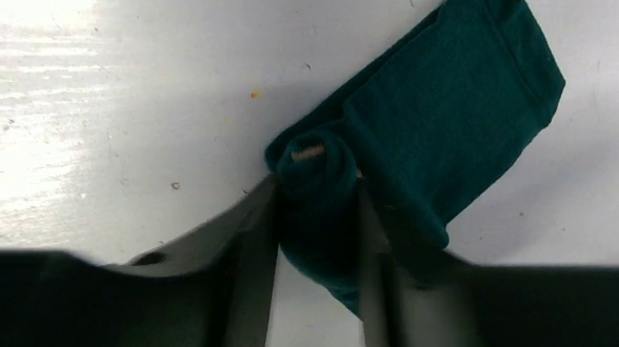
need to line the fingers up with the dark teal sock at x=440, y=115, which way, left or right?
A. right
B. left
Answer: A
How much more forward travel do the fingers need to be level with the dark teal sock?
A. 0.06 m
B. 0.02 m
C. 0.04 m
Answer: C
